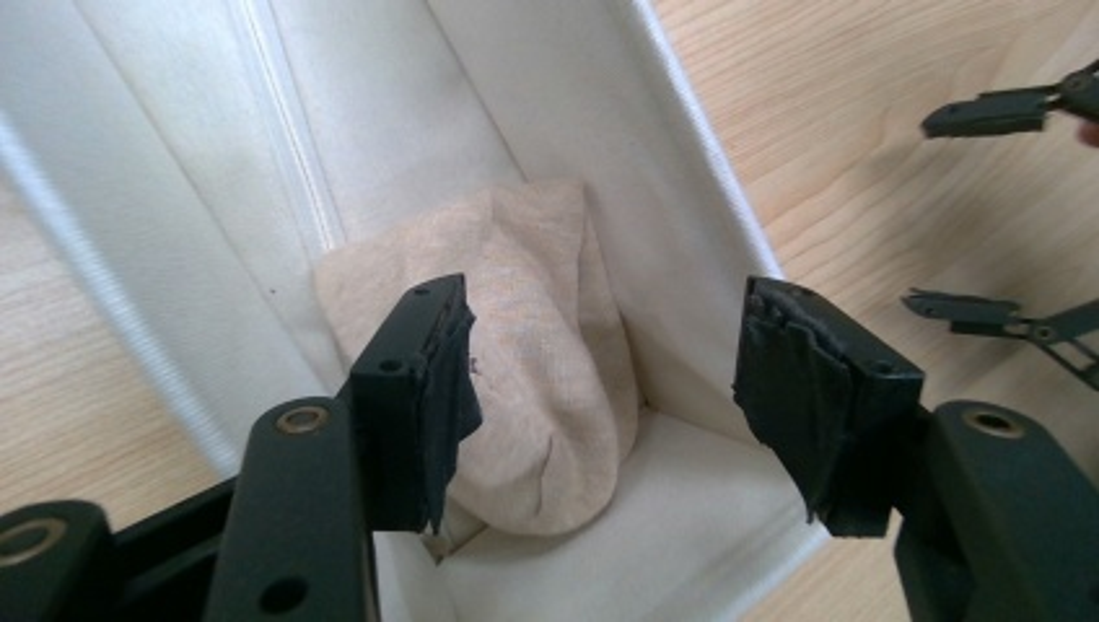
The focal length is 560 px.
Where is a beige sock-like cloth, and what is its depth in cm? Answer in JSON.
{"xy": [532, 338], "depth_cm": 16.2}
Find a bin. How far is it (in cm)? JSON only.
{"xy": [675, 167], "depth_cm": 12.7}
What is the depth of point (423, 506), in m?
0.078
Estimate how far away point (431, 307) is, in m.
0.093
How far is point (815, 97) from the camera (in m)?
0.263
